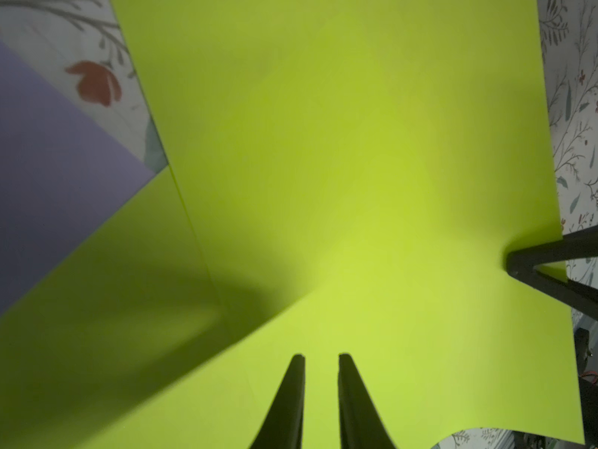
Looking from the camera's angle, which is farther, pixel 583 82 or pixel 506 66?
pixel 583 82

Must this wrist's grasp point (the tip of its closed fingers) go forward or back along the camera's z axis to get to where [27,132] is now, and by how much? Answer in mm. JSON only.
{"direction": "back", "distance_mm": 19}

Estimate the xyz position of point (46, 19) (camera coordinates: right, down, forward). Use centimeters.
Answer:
(-6.8, -5.2, 7.4)

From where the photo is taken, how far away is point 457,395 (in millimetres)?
173

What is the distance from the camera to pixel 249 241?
0.106m

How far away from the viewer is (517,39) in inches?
5.31

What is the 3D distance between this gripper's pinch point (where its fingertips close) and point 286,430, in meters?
0.035

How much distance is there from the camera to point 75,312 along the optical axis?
86 mm

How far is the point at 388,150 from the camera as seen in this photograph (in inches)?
4.83

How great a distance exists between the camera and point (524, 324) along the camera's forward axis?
16.6 cm

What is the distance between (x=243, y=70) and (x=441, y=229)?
0.128 metres

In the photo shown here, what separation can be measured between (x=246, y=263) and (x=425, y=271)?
0.340 feet

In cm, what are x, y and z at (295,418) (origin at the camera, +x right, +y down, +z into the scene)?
(-0.1, 4.8, 6.7)

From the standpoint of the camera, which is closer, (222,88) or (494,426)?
(222,88)

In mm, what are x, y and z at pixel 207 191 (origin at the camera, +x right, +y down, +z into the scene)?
(-33, -11, 97)

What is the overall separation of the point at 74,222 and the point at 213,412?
8.6 centimetres

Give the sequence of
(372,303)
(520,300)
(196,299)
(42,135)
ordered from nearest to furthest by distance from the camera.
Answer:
(42,135), (196,299), (372,303), (520,300)

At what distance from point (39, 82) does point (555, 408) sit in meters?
0.342

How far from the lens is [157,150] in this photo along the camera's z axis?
0.089m

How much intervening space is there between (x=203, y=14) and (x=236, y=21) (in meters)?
0.010

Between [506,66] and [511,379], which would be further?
[511,379]

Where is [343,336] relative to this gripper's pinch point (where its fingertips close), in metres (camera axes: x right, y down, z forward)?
(0.016, 0.005, 0.036)

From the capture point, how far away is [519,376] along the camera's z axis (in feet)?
0.581

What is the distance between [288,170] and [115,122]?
5.8cm

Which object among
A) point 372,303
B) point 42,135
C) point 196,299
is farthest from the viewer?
point 372,303

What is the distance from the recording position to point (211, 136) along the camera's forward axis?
0.095 m

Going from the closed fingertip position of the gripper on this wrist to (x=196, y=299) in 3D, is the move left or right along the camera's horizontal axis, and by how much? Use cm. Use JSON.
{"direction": "left", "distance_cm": 4.7}
